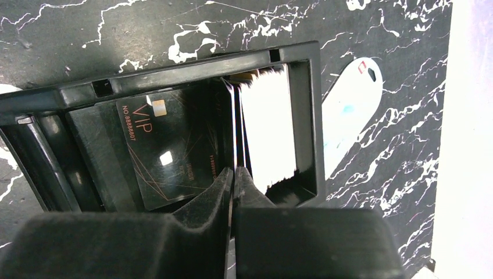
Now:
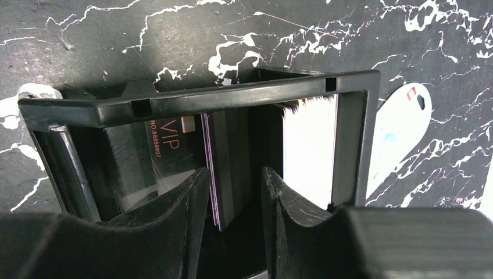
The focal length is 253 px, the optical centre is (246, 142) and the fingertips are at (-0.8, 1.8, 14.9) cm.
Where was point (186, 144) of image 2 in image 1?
[159, 127]
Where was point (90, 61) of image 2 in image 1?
[51, 58]
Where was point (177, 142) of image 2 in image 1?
[150, 125]
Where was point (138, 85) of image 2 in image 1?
[100, 75]
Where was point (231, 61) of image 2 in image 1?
[190, 49]
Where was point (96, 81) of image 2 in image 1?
[59, 77]
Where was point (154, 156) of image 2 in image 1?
[129, 140]
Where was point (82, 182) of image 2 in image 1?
[56, 171]
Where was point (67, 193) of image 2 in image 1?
[43, 185]
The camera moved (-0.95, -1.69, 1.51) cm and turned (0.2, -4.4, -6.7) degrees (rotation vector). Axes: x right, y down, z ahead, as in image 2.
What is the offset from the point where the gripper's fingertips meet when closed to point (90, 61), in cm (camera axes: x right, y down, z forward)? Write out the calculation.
Match in image 1: (51, 58)
Lens distortion: small
With the camera's turn undone = (51, 58) rotated by (-0.2, 4.4, 6.7) degrees = (91, 43)
Shift in y = 43 - 61 = -18 px
Pixels from centre = 43 - 142 = -99 px
Depth = (focal length * move down - pixels from centre * move ahead) / shift = (253 * (-1.69) - (-99) * 1.51) / (-18) = (-427.57 - (-149.49)) / (-18) = -278.08 / (-18) = 15.4 cm
Right of the camera = (x - centre x) * depth / focal length = (90 - 246) * 15.4 / 253 = -9.5 cm
Down from the camera = (y - centre y) * depth / focal length = (61 - 142) * 15.4 / 253 = -4.9 cm
From the fingertips = (right, down, depth) - fingertips = (-9.5, -4.9, 15.4) - (-0.8, 1.8, 14.9) = (-8.7, -6.7, 0.5) cm
Would closing now pinch that exact spot? no
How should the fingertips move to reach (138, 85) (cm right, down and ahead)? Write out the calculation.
Match in image 1: (100, 75)
Lens distortion: small
With the camera's turn undone = (100, 75) rotated by (-0.2, 4.4, 6.7) degrees = (133, 64)
Shift in y = 64 - 85 = -21 px
Pixels from centre = 64 - 142 = -78 px
Depth = (focal length * move down - pixels from centre * move ahead) / shift = (253 * (-1.69) - (-78) * 1.51) / (-21) = (-427.57 - (-117.78)) / (-21) = -309.79 / (-21) = 14.8 cm
Right of the camera = (x - centre x) * depth / focal length = (138 - 246) * 14.8 / 253 = -6.3 cm
Down from the camera = (y - centre y) * depth / focal length = (85 - 142) * 14.8 / 253 = -3.3 cm
From the fingertips = (right, down, depth) - fingertips = (-6.3, -3.3, 14.8) - (-0.8, 1.8, 14.9) = (-5.5, -5.1, -0.1) cm
Would closing now pinch that exact spot? no
